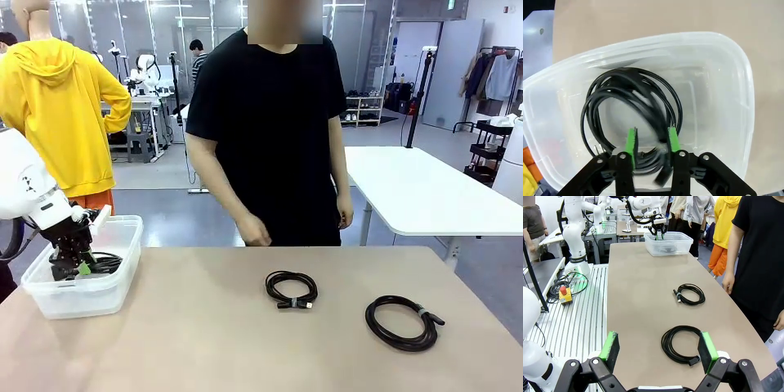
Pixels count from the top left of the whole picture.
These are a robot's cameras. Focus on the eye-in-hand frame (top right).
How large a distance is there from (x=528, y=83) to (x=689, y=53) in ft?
0.82

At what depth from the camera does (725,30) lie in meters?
0.19

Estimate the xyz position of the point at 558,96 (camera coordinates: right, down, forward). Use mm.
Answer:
(-196, -9, 262)

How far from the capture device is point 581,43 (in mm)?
246

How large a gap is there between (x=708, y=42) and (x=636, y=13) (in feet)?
0.52

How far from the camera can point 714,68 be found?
213 mm

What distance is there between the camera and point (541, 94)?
21.3 cm

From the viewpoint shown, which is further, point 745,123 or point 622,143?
point 622,143

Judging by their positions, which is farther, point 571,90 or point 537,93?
point 571,90

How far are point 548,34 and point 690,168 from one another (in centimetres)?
183.7

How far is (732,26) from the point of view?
0.623 ft

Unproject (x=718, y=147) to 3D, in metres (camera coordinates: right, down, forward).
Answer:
(0.118, 0.086, 0.242)

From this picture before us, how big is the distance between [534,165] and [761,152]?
1402mm

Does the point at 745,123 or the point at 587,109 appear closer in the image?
the point at 745,123

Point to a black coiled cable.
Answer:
[625,106]

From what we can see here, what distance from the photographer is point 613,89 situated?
18.2 centimetres

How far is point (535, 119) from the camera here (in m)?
0.21

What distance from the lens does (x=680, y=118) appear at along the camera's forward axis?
22.0cm
